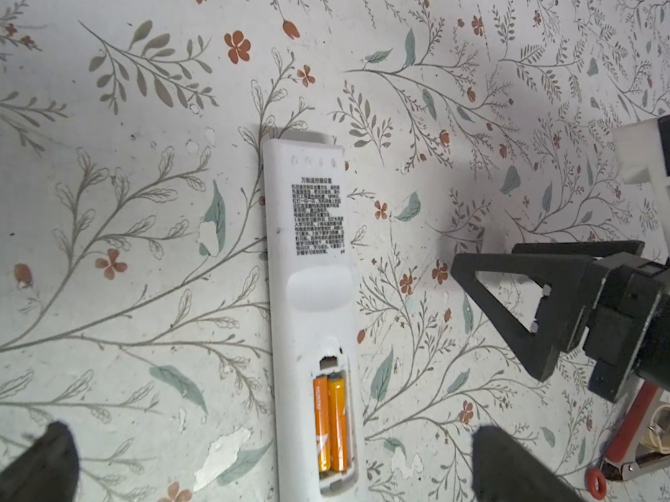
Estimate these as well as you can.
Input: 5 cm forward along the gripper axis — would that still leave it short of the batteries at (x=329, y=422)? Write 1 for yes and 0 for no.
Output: 1
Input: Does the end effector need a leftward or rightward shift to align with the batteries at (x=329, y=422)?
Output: Right.
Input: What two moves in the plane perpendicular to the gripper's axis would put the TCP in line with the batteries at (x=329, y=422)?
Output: 2.7 cm to the right, 9.8 cm down.
